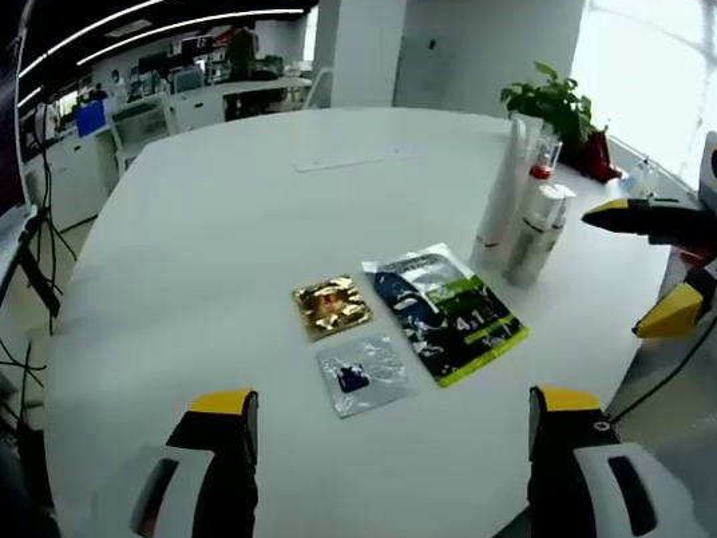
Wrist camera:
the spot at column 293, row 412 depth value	19.3 cm.
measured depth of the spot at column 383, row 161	56.4 cm.
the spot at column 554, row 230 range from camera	26.2 cm.
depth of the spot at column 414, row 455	17.0 cm.
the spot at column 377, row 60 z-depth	234.4 cm.
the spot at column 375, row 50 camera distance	224.2 cm.
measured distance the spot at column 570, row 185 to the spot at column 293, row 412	86.0 cm.
